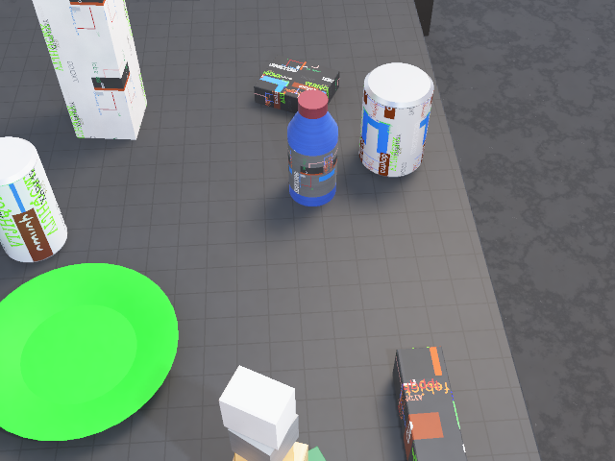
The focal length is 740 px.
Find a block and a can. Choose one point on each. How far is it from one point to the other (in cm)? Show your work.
Block: at (258, 407), depth ≈ 45.4 cm
Can: at (395, 119), depth ≈ 77.2 cm
Offset across the image ≈ 25.6 cm
Depth offset = 77.2 - 45.4 = 31.8 cm
Straight-line distance = √(offset across the image² + depth offset²) = √(25.6² + 31.8²) = 40.8 cm
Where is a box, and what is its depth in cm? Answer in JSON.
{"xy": [292, 82], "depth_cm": 91.2}
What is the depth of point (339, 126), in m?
0.90
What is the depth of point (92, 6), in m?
0.74
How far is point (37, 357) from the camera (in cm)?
68.8
